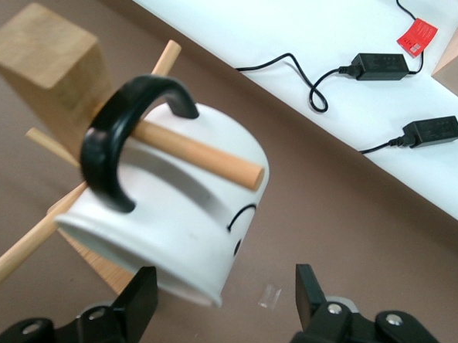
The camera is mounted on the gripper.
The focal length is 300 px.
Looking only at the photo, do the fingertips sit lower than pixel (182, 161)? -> yes
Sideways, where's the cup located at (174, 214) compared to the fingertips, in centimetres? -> left 2.0 centimetres
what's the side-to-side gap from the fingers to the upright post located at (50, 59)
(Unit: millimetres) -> left 54 millimetres
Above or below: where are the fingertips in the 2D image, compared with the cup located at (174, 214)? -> below
